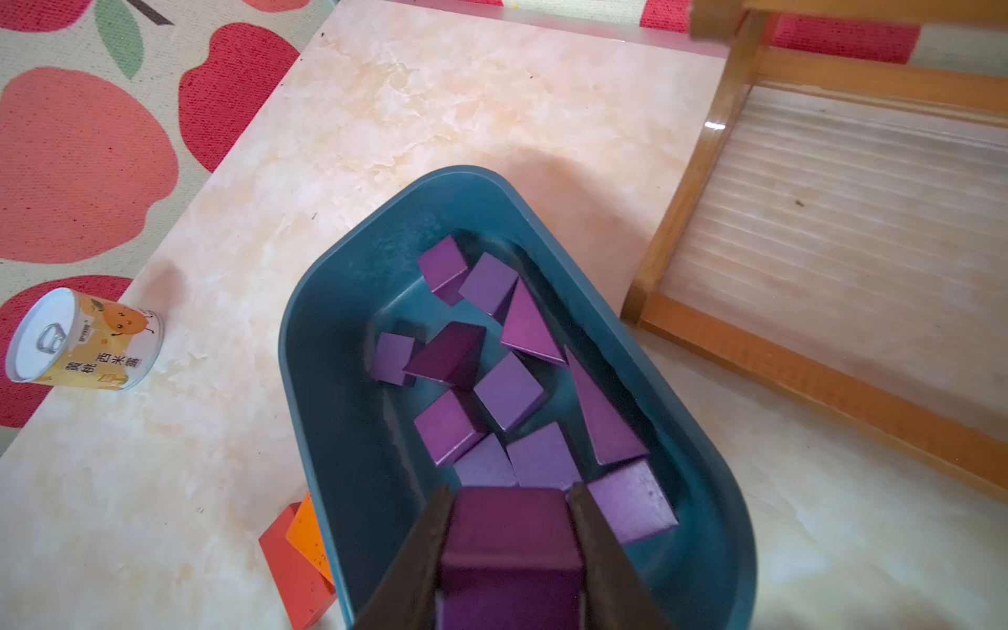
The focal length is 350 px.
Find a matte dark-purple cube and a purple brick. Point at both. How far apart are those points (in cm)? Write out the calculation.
Matte dark-purple cube: pixel (509, 390), depth ≈ 19.6 cm
Purple brick: pixel (544, 464), depth ≈ 18.0 cm
Offset across the image ≈ 3.6 cm
Depth offset = 19.6 - 18.0 = 1.6 cm
Distance = √(offset across the image² + depth offset²) = √(3.6² + 1.6²) = 3.9 cm
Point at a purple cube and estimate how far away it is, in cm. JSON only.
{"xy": [628, 495], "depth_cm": 16.6}
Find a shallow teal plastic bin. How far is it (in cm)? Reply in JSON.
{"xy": [362, 294], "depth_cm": 24.8}
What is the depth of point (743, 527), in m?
0.122
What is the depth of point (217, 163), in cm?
42.5
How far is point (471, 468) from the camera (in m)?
0.194
